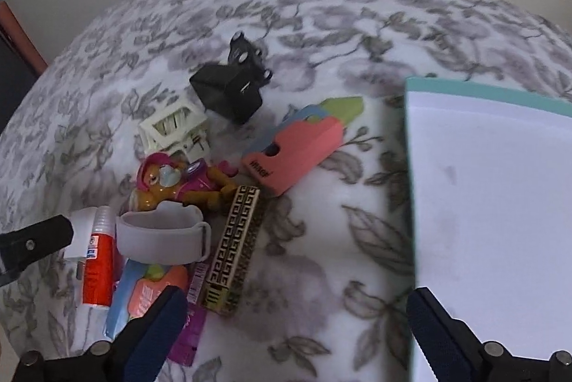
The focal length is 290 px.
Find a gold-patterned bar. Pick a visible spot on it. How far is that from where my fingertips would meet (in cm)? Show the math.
Where the fingertips would meet: pixel (297, 285), depth ≈ 12.9 cm
Gold-patterned bar: pixel (234, 251), depth ≈ 16.0 cm
Ahead = object depth - fingertip depth = 16.0 - 12.9 = 3.1 cm
Right of the fingertips ≈ -3.5 cm
Down from the fingertips ≈ -1.1 cm
Straight-line distance = √(ahead² + right² + down²) = √(3.1² + (-3.5)² + (-1.1)²) = 4.8 cm
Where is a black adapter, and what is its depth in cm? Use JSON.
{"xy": [227, 94], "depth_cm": 19.4}
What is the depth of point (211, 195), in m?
0.175
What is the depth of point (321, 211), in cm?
18.2
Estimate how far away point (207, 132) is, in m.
0.227
